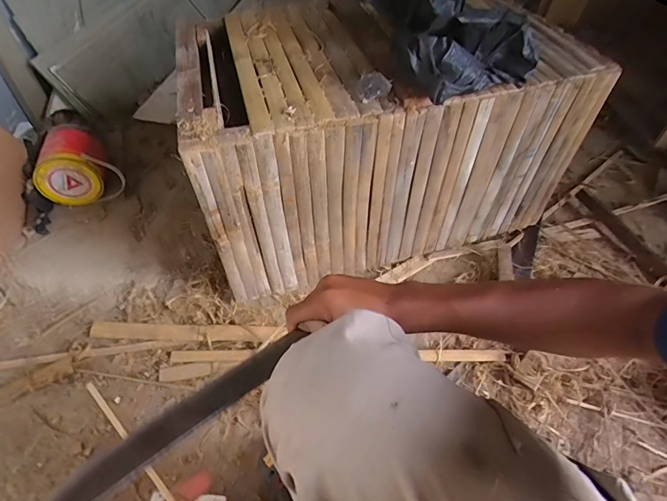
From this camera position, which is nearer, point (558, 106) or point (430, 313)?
point (430, 313)

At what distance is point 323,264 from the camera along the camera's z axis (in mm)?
866

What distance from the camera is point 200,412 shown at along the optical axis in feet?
0.916

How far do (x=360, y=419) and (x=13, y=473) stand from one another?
2.590 feet

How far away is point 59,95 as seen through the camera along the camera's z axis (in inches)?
47.03

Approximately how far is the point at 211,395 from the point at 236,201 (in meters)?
0.425

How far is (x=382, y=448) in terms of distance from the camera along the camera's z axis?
0.235 metres

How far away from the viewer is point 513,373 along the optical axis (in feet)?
2.630

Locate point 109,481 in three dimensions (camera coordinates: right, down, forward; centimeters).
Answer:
(-12.9, 13.3, 23.3)

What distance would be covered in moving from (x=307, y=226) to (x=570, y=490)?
0.569 m

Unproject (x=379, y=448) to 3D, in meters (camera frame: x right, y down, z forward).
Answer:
(0.026, 0.115, 0.235)

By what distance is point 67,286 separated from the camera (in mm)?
921

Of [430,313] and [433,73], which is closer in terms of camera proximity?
[430,313]

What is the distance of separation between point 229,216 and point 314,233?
0.588ft

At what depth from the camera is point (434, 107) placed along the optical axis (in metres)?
0.626

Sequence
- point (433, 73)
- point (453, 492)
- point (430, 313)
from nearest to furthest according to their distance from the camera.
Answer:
1. point (453, 492)
2. point (430, 313)
3. point (433, 73)

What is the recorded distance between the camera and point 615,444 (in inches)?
29.28

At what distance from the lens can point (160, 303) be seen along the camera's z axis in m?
0.894

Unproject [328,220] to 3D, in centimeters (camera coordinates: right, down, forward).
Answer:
(-1.0, -6.0, 77.4)

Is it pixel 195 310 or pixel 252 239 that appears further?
pixel 195 310

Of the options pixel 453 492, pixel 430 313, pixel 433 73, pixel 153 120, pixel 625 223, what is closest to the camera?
pixel 453 492

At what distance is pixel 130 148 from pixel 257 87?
740 millimetres

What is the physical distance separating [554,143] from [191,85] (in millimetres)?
709
